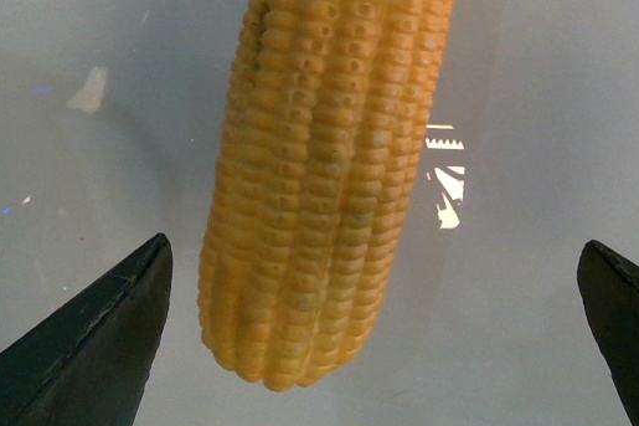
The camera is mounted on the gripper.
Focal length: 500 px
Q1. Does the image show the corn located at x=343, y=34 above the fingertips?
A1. yes

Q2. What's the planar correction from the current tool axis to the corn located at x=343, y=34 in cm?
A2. left by 0.6 and up by 4.0

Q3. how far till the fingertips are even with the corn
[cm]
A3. 2.0

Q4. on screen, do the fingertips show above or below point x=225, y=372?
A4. above

